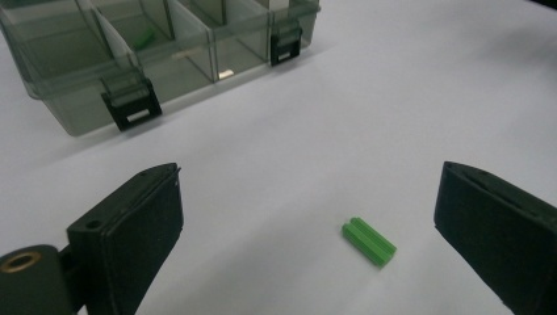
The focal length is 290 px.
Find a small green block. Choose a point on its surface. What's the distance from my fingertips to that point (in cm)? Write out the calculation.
Where the fingertips would meet: pixel (303, 176), depth ≈ 11.4 cm
Small green block: pixel (369, 240), depth ≈ 14.2 cm
Ahead = object depth - fingertip depth = 14.2 - 11.4 = 2.8 cm
Right of the fingertips ≈ 3.6 cm
Down from the fingertips ≈ 3.4 cm
Distance = sqrt(ahead^2 + right^2 + down^2) = sqrt(2.8^2 + 3.6^2 + 3.4^2) = 5.7 cm
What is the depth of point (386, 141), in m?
0.19
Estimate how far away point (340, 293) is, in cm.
13.0
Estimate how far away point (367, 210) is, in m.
0.16
